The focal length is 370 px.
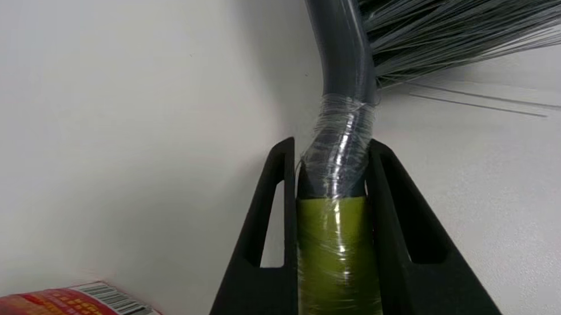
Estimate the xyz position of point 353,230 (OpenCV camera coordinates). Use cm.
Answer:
(1.9, 2.0, 9.7)

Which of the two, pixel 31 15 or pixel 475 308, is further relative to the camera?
pixel 31 15

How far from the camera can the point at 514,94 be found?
0.464ft

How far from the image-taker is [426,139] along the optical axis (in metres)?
0.14

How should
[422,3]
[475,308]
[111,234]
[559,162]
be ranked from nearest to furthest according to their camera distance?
[475,308], [422,3], [559,162], [111,234]

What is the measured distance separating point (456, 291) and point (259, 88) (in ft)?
0.40

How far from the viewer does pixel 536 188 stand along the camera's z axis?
131 millimetres

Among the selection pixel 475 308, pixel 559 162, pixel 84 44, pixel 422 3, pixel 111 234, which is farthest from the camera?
pixel 84 44

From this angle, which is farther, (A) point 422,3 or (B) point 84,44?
(B) point 84,44

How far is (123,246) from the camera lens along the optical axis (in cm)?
15.9

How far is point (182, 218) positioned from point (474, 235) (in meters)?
0.12

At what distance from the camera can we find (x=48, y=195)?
17.3 centimetres

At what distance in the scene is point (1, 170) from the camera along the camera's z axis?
0.595 feet

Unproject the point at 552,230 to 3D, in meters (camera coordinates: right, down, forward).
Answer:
(0.099, 0.027, 0.126)

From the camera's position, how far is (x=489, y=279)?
0.13 metres

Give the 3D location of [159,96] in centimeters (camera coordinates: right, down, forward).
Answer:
(-5.5, -2.8, 17.5)

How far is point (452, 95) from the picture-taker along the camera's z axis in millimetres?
147

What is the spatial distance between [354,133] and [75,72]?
0.15 m

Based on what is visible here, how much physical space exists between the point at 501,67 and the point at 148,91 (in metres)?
0.15

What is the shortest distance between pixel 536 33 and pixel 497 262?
0.308 feet

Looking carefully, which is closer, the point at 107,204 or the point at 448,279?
the point at 448,279

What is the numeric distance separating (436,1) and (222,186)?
104 mm

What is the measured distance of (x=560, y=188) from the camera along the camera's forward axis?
129 millimetres
